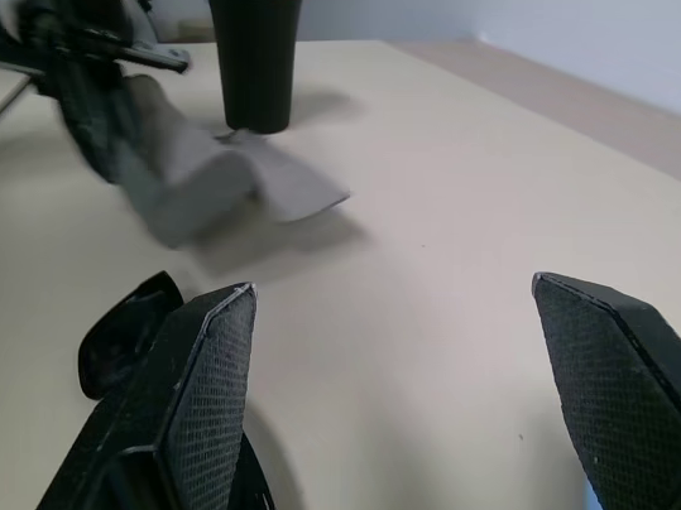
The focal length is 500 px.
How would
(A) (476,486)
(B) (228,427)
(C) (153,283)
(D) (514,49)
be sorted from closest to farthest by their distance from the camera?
(B) (228,427)
(A) (476,486)
(C) (153,283)
(D) (514,49)

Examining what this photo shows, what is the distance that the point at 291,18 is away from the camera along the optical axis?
1.412 feet

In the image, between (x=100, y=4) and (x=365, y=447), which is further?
(x=100, y=4)

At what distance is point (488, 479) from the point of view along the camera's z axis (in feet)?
0.620

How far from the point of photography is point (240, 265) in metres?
0.294

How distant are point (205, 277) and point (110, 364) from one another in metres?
0.081

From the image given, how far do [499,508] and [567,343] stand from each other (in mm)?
122

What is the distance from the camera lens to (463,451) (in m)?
0.199

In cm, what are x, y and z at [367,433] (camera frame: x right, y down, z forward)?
(1.1, 7.4, 20.4)

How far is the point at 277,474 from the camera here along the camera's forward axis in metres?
0.188

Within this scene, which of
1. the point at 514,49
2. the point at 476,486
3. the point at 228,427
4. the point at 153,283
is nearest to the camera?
the point at 228,427

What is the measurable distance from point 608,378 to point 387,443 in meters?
0.142

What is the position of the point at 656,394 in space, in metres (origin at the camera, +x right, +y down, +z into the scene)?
(0.040, 0.018, 0.062)

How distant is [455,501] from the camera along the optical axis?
0.181 metres

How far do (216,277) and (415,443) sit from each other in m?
0.146

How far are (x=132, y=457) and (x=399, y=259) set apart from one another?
0.261m

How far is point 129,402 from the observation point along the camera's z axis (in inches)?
2.45

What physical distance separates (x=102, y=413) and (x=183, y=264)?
0.778ft

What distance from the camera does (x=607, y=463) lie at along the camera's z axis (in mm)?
73

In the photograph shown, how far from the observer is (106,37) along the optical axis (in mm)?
265

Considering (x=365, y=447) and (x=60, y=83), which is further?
(x=60, y=83)

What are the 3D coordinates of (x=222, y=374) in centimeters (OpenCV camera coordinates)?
(-1.9, 1.9, 7.8)

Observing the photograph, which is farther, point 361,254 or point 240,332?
point 361,254
